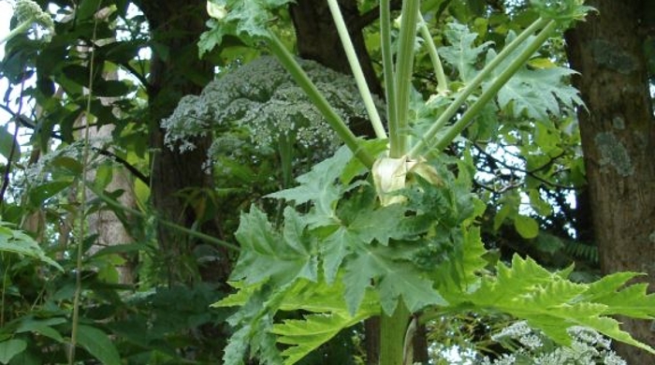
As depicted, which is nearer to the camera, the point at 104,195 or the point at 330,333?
the point at 330,333

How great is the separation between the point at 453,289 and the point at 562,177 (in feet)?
8.51

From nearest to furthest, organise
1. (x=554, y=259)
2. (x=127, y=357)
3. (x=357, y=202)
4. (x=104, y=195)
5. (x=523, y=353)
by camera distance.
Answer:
(x=357, y=202) < (x=523, y=353) < (x=127, y=357) < (x=104, y=195) < (x=554, y=259)

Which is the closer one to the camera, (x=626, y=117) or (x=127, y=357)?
(x=127, y=357)

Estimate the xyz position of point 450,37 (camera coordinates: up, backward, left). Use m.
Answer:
(0.21, -1.46, -0.18)

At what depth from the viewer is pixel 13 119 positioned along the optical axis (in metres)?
2.45

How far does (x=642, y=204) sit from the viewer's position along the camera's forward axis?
2.11 m

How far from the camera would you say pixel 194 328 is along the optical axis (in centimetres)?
210

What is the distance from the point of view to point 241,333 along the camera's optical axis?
101 cm

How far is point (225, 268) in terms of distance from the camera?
251 cm

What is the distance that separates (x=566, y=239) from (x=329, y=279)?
11.8ft

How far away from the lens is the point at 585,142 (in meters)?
2.22

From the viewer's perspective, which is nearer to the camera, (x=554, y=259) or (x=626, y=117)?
(x=626, y=117)

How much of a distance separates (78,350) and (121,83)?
89 centimetres

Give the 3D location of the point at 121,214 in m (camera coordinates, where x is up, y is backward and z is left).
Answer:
(-0.07, -2.10, 0.44)

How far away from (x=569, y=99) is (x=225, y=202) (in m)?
1.48

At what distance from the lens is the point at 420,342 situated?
2055 millimetres

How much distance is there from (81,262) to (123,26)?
0.94 m

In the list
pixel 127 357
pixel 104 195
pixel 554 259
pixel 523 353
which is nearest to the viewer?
pixel 523 353

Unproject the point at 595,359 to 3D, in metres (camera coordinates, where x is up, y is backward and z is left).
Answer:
(-0.28, -1.54, -0.42)

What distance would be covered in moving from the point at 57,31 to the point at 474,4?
1.06 m

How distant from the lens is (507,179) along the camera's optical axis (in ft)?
12.0

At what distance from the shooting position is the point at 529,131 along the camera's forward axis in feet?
9.44
